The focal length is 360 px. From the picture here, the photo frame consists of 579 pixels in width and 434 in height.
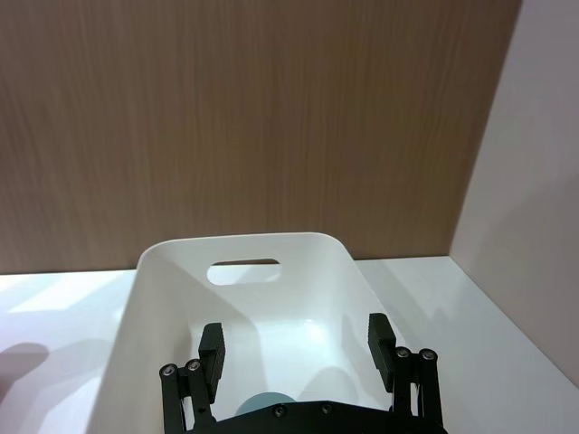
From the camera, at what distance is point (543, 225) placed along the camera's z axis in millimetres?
362

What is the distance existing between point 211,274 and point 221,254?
12.6cm

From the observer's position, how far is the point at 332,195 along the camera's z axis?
1.512 feet

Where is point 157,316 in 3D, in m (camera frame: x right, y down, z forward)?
(-0.100, 0.076, 0.274)

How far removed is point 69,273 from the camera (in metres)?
0.476

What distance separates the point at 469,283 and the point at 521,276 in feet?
0.259

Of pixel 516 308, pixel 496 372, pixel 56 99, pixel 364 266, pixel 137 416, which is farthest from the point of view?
pixel 364 266

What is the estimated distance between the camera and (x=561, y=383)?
1.102ft

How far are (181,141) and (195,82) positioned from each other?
6.9 centimetres

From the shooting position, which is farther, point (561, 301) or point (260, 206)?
point (260, 206)

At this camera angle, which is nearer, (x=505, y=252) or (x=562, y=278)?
(x=562, y=278)

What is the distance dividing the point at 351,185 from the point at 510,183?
179 millimetres

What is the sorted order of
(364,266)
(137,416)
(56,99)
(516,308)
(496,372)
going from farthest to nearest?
(364,266) → (516,308) → (56,99) → (496,372) → (137,416)

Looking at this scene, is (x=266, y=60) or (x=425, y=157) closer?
(x=266, y=60)

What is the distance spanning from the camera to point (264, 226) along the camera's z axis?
0.477 m

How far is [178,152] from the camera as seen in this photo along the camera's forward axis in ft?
1.362

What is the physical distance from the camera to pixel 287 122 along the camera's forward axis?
408mm

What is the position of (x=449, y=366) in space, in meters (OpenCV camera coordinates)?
(0.160, 0.149, 0.352)

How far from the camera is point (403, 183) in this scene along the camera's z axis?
45.9cm

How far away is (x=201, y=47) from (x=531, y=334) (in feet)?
1.526

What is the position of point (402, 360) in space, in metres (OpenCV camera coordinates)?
(0.044, 0.055, 0.137)

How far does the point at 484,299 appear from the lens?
43.9 cm

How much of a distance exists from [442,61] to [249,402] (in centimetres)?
39.7
